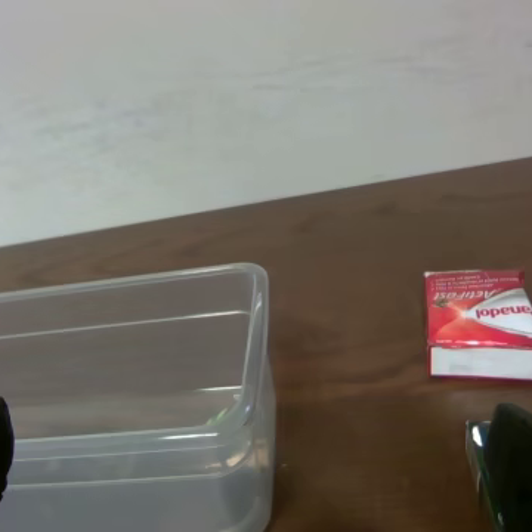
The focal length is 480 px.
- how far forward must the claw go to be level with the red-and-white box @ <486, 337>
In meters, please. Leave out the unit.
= 0.179
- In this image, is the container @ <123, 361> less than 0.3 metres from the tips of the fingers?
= Yes
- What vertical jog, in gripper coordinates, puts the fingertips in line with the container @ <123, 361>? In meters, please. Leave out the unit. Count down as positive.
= 0.129
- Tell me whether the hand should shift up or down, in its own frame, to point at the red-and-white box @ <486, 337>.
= down
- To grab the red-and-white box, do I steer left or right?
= right
